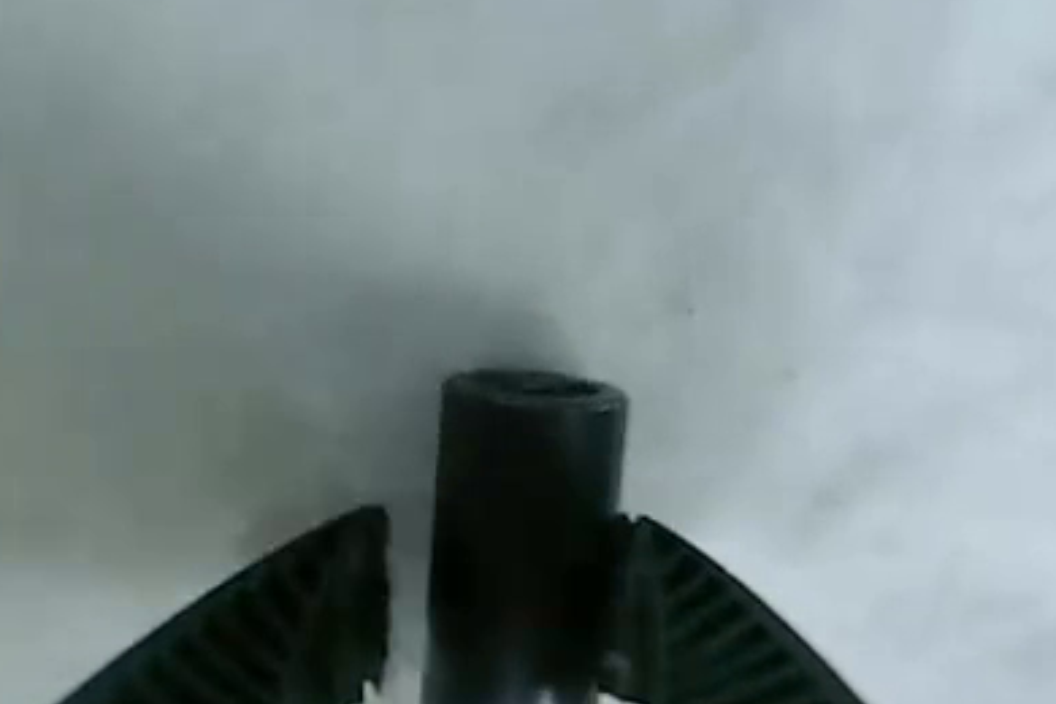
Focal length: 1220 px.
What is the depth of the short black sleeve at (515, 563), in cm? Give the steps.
Real span ≈ 1.8 cm
Opposite edges: (432, 557), (613, 570)
Span in pixels = √((613 − 432)² + (570 − 557)²) = 181 px
Depth = focal length × real span ÷ span in pixels = 1220 × 1.8 ÷ 181 = 12.1 cm
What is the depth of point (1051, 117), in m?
0.148
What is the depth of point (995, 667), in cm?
15.8
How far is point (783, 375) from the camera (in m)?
0.148
